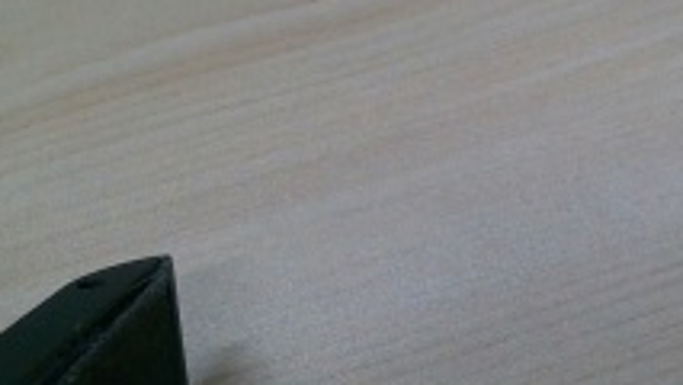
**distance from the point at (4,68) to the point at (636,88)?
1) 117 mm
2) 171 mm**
1

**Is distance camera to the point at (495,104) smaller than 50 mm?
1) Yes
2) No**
2

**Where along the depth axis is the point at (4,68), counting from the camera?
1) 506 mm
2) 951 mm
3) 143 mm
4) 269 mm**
3

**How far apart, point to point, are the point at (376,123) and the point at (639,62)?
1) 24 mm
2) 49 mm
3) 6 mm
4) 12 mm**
2

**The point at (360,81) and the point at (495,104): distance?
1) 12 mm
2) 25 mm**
2

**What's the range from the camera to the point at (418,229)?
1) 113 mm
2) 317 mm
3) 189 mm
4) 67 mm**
1

